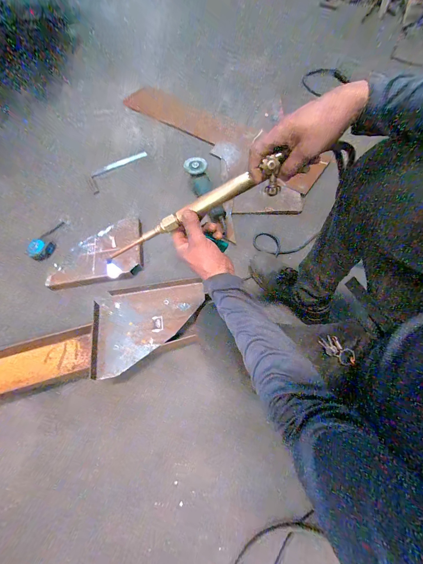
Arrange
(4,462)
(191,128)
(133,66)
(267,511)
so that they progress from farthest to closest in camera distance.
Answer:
(191,128) → (133,66) → (4,462) → (267,511)

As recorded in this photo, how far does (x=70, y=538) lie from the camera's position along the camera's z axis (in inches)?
23.07

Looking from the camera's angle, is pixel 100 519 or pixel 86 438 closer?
pixel 100 519

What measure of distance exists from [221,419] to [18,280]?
839 mm

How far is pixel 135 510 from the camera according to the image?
1.980 feet

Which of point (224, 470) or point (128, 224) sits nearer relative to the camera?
point (224, 470)

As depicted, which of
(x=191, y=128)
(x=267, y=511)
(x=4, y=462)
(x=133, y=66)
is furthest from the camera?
(x=191, y=128)

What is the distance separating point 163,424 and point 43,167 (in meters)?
1.055

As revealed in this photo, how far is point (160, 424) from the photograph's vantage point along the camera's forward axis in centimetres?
68.8

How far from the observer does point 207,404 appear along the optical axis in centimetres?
72.3

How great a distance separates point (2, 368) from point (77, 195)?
29.03 inches

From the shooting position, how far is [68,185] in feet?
3.374

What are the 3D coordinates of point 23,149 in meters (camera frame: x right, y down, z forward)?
(-0.700, -0.492, 0.893)

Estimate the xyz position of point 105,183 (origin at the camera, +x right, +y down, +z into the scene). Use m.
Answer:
(-0.479, -0.448, 1.084)

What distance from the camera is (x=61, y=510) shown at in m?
0.620

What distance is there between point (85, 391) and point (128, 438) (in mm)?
189

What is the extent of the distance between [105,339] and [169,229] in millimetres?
425

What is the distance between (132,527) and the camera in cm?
59.1

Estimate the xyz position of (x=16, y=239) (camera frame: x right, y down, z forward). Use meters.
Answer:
(-0.738, -0.162, 0.908)

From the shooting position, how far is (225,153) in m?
1.080

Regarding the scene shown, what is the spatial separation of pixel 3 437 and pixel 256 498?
70.9cm

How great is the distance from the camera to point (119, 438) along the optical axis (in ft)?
2.262

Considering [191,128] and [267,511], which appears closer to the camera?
[267,511]
